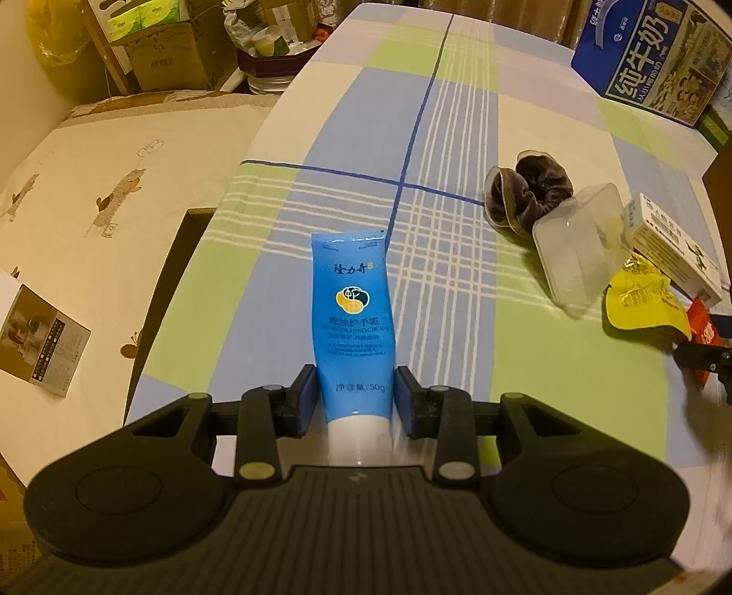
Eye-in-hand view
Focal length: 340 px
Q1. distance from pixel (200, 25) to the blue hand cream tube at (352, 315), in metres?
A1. ~0.992 m

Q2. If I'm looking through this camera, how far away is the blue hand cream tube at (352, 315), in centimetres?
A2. ~15.9 cm

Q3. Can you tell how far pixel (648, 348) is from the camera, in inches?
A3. ~6.9 in

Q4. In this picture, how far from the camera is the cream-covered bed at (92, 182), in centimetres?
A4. ~64.8 cm

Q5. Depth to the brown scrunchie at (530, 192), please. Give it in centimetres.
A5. ~19.3 cm

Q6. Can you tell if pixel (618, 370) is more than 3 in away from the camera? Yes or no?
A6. yes

